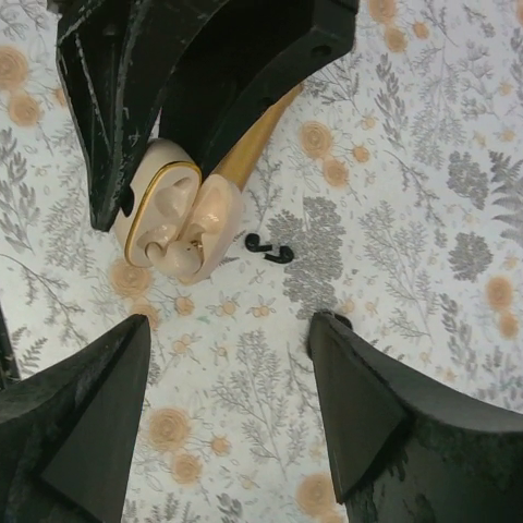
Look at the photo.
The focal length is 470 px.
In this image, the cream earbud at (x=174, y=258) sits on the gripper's left.
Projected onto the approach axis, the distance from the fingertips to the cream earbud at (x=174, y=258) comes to 4.9 cm.
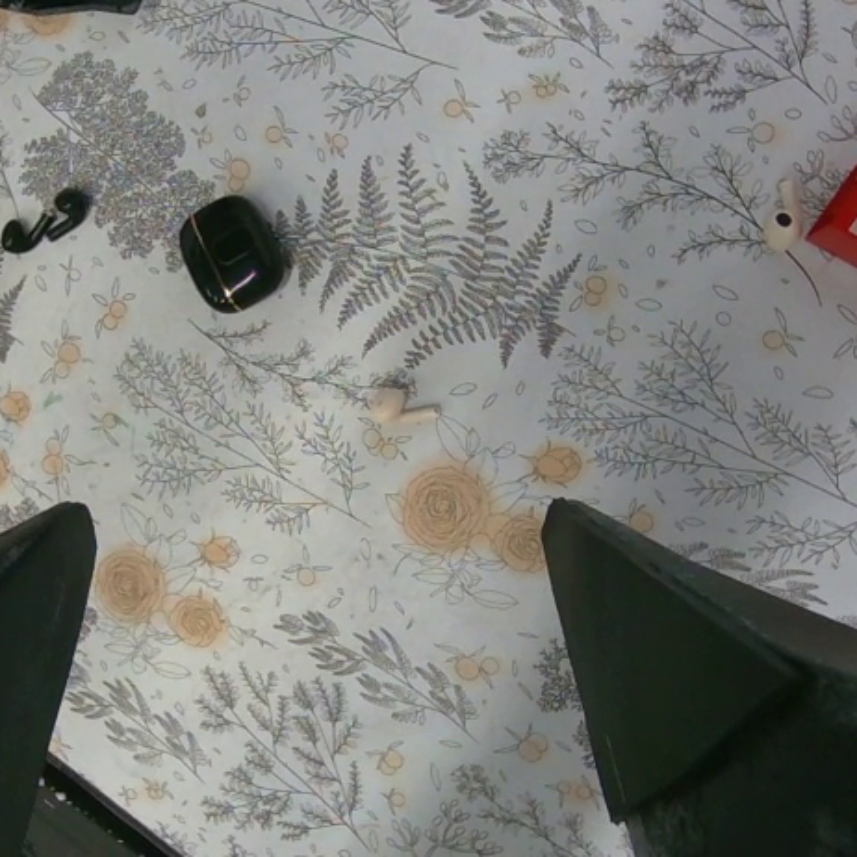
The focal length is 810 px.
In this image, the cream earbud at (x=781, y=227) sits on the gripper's right.
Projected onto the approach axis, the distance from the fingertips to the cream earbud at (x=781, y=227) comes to 19.6 cm.
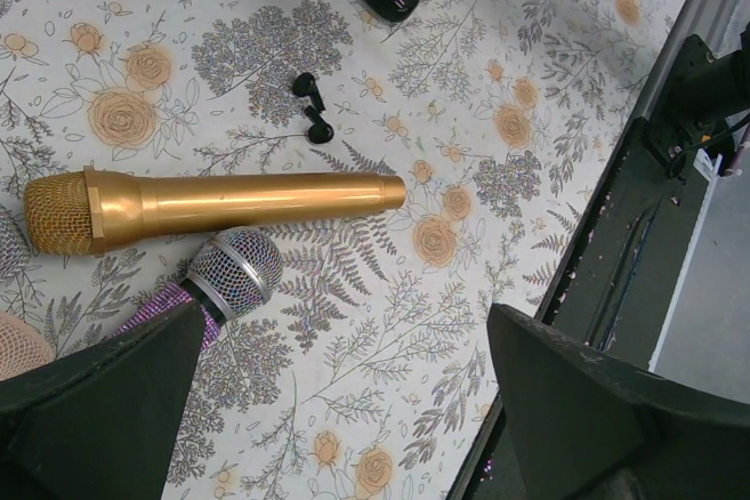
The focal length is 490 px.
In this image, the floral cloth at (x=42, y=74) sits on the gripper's left.
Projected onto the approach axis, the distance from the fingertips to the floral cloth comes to 18.9 cm.
